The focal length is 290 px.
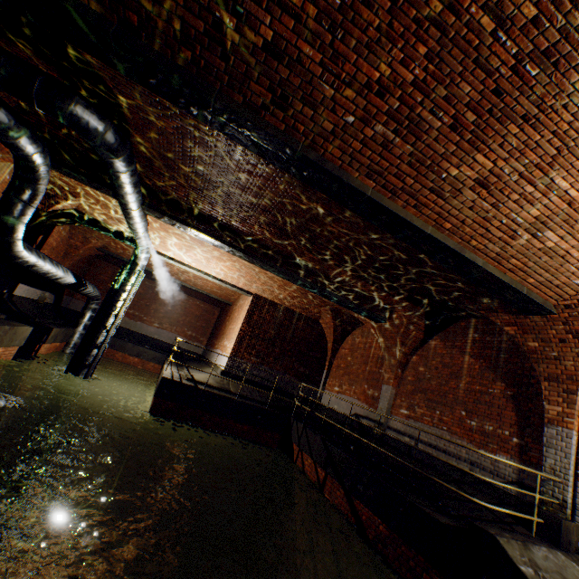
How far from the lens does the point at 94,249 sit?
16.1 m

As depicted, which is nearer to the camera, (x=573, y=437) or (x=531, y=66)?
(x=531, y=66)

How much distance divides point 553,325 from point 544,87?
510cm

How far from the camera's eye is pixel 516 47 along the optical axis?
8.60 feet

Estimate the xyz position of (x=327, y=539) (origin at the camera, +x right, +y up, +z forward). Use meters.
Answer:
(0.93, -6.21, 7.19)

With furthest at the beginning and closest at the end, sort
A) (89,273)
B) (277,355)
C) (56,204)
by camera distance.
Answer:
(89,273)
(277,355)
(56,204)

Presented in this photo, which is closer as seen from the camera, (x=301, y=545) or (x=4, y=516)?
(x=301, y=545)

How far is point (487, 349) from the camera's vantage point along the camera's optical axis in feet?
25.9

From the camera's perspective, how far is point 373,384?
11336 mm

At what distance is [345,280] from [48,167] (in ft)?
26.0

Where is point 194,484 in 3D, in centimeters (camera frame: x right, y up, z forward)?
(-319, -658, 977)

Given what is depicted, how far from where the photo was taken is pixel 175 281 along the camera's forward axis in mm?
17422

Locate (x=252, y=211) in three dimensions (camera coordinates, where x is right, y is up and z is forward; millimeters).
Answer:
(-897, 1915, 7086)

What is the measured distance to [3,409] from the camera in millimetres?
10969

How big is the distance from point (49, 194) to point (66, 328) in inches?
248

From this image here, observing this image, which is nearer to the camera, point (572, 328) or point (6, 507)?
point (572, 328)

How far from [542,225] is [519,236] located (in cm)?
32

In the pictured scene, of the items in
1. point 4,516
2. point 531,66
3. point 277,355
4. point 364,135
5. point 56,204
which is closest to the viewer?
point 531,66

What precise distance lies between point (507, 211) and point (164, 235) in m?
10.7

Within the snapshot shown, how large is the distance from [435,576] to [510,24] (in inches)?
292

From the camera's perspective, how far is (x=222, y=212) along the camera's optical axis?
7.52m

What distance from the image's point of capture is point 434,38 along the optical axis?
275cm

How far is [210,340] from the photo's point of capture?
20.8 meters
